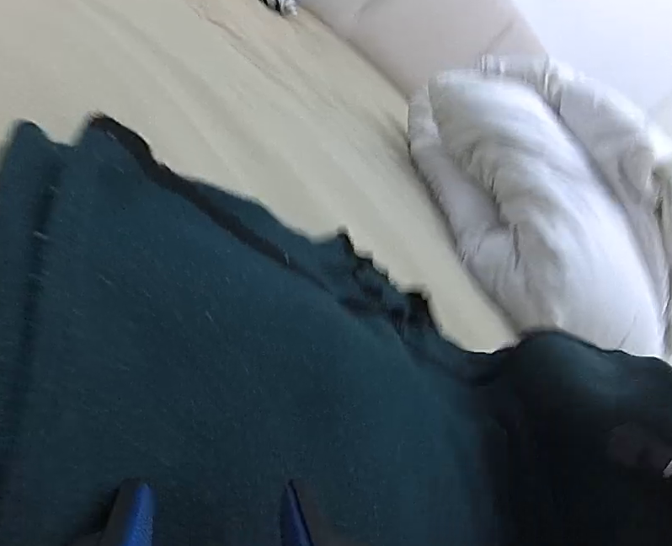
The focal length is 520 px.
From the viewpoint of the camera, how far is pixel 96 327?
0.146m

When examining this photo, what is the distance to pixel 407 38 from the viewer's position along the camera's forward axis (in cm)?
164.9

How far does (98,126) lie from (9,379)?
0.439 feet

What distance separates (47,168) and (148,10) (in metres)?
0.362

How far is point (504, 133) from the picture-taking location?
2.575 ft

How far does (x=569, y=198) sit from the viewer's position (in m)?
0.687

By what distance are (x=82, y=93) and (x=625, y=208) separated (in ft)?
2.486

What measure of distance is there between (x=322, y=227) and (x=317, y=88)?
1.584ft

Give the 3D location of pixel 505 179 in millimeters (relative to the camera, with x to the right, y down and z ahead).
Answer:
(268, -150, 769)

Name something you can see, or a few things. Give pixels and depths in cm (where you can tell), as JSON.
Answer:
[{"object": "white duvet", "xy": [549, 196], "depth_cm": 69.5}, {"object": "dark green knitted sweater", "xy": [212, 365]}]

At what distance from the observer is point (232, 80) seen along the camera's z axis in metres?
0.466

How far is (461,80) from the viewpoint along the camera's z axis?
0.882 m

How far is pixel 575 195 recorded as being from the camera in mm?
693

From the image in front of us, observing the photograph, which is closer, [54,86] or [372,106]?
[54,86]

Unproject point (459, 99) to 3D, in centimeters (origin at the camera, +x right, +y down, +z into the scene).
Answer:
(22.6, -30.6, 85.9)

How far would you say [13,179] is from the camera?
16.0 cm

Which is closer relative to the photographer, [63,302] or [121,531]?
[121,531]

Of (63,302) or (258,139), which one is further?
(258,139)
